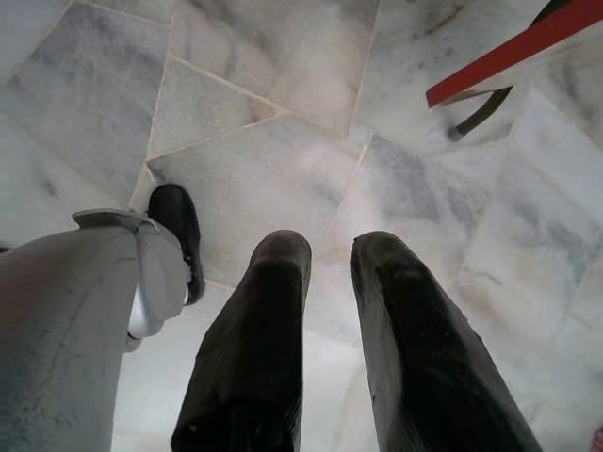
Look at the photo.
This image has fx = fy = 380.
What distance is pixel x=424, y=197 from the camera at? ~68.6 centimetres
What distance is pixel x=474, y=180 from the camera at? ~70.7 centimetres
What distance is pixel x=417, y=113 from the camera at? ~66.0 centimetres
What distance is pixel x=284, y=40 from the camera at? ~59.3 centimetres
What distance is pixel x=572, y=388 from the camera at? ~86.2 centimetres
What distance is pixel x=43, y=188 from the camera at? ~55.5 centimetres
